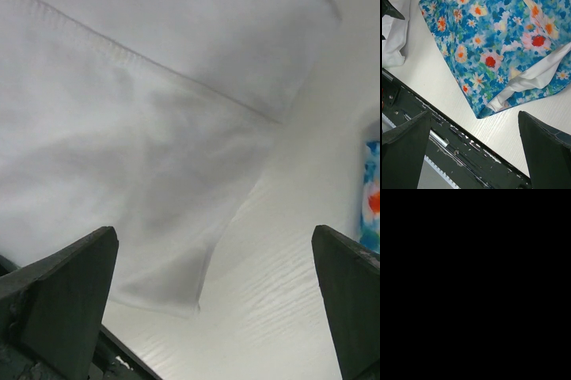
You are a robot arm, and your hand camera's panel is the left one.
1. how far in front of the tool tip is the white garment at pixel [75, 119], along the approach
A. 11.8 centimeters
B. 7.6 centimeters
B.
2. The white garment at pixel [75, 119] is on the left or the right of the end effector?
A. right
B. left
B.
